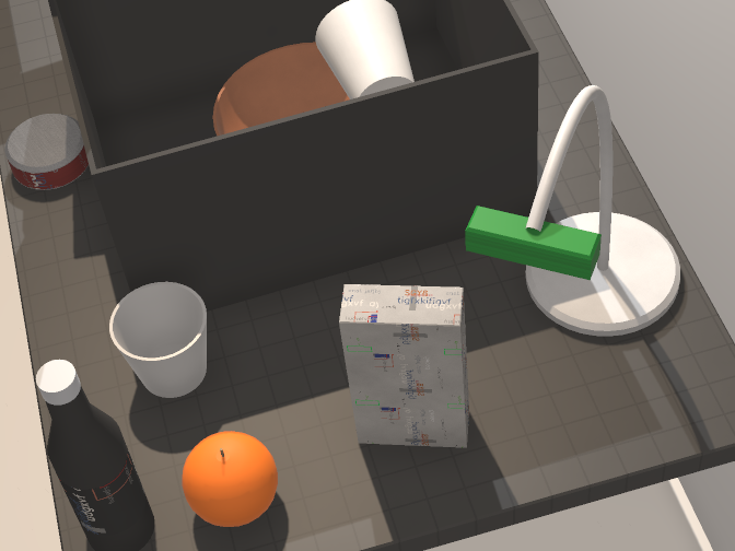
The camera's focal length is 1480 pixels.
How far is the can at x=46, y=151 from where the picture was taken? From the viewpoint of this photo, the can at x=46, y=151 is 5.0 ft away.
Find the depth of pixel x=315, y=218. The image puts pixel x=315, y=218 at a depth of 4.5 ft.
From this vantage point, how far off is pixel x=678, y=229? In camera coordinates, pixel x=678, y=229 has a depth of 6.6 ft.
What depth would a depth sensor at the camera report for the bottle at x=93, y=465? The bottle at x=93, y=465 has a depth from the camera of 3.8 ft.
